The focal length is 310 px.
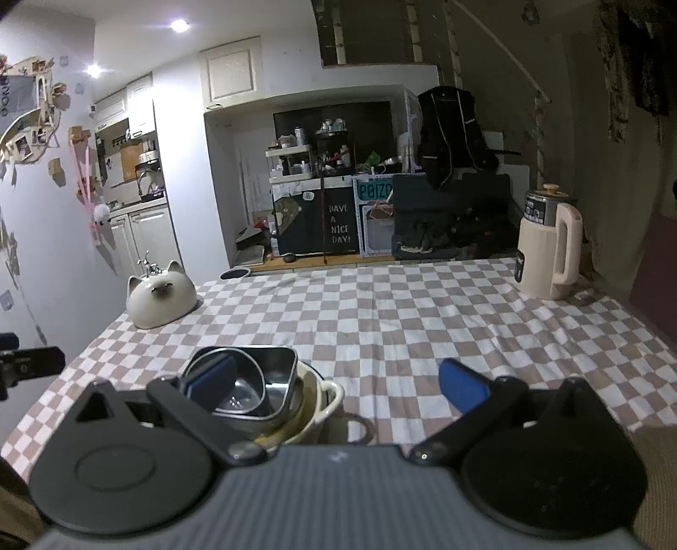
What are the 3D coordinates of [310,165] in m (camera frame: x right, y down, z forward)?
(-0.227, -0.884, 2.114)

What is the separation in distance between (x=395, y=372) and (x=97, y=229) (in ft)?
4.37

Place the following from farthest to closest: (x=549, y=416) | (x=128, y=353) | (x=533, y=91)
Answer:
(x=533, y=91) > (x=128, y=353) > (x=549, y=416)

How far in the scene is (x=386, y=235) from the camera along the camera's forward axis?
216.8cm

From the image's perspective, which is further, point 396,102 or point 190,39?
point 396,102

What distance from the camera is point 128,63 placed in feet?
4.56

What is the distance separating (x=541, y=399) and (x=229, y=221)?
8.248 feet

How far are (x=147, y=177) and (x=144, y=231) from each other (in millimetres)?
534

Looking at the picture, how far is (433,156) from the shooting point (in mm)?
1813

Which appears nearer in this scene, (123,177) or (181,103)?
(181,103)

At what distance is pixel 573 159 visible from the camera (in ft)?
5.97

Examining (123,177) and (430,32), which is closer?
(430,32)

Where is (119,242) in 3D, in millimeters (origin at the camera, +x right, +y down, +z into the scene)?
(-1997, -409, 2254)

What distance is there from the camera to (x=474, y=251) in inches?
70.22

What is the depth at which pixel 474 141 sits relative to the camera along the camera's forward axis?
5.761 ft

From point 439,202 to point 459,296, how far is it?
1.50 m

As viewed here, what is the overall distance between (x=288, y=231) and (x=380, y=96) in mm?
1230

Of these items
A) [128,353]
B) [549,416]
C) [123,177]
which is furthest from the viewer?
[123,177]

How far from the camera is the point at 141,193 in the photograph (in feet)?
7.42

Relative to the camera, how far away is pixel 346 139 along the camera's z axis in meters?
2.09

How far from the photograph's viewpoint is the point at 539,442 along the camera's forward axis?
51 mm

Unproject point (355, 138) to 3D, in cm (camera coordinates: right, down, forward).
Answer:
(9.6, -112.7, 216.1)

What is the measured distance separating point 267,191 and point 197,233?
2.282 feet
